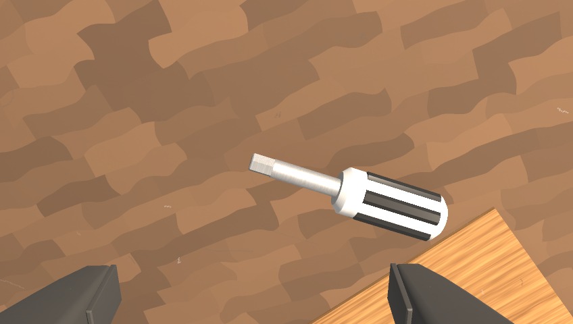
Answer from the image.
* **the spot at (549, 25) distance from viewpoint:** 20.9 cm
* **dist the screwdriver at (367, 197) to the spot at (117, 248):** 12.8 cm
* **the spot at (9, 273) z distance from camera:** 25.5 cm
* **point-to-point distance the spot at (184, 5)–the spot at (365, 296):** 16.6 cm
